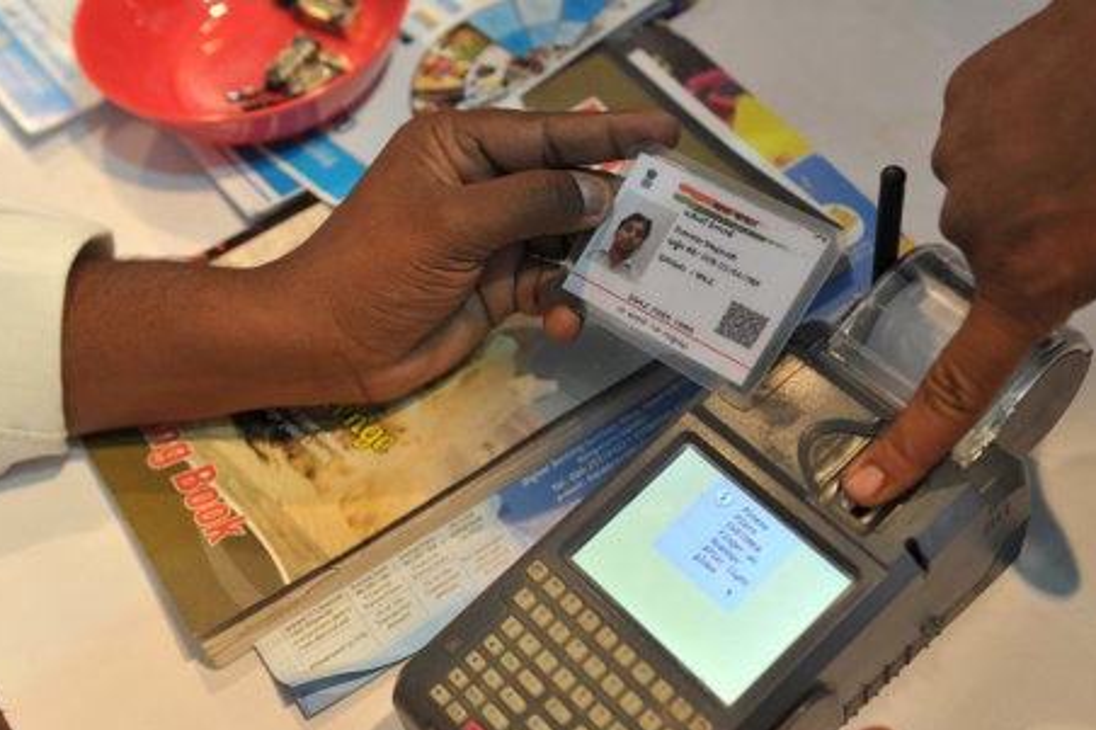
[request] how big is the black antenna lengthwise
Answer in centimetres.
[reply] roughly 4.3 cm
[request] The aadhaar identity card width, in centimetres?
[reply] roughly 8.6 cm
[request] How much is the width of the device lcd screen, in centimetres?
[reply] roughly 7.6 cm
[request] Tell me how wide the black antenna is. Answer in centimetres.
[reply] roughly 0.9 cm
